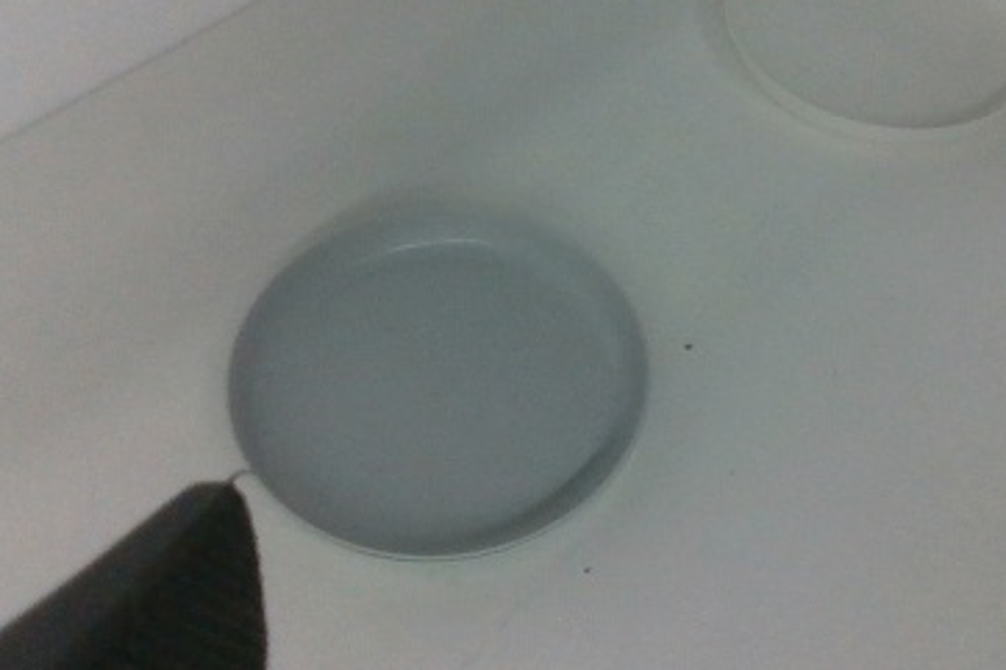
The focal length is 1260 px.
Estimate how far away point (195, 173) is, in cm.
67.7
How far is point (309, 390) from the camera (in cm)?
58.8
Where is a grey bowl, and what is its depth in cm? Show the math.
Position in the image: (440, 379)
Edges: (301, 517), (572, 245)
Size in the image = sqrt((572 - 301)**2 + (517 - 245)**2) = 384 px
Real size ~ 18.5 cm
Distance = focal length * real size / size in the image = 1260 * 18.5 / 384 = 60.7 cm
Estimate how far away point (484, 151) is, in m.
0.688
